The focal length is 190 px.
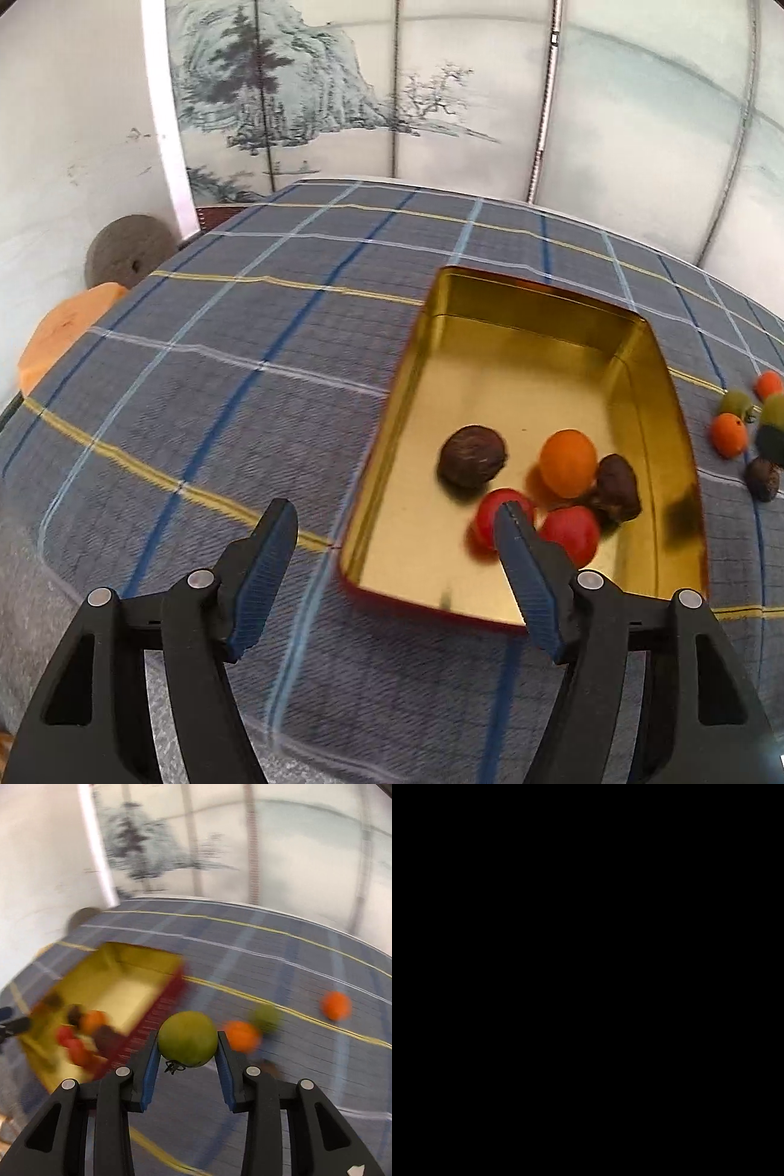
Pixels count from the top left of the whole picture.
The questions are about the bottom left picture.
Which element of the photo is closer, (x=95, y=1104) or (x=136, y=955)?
(x=95, y=1104)

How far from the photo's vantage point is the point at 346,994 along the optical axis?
0.761ft

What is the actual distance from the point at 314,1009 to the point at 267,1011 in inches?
3.64

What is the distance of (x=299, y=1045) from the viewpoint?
0.188 meters

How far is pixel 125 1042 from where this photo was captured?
177mm

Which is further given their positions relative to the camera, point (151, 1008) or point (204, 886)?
point (204, 886)

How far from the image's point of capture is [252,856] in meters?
0.669

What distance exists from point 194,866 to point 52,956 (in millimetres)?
1001

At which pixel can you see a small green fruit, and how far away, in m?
(266,1015), 0.190 m

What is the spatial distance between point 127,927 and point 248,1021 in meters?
0.410

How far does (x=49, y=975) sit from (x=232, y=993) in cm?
41.7

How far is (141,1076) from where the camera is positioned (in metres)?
0.072

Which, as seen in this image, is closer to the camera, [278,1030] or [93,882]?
[278,1030]

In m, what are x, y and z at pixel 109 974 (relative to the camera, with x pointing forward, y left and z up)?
(0.316, 0.158, 0.010)

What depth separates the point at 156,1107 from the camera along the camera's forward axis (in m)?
0.151

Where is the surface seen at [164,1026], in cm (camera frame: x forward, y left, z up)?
(10.5, 1.8, -2.7)

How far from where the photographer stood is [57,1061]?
0.190 m

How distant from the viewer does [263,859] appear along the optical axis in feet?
2.123
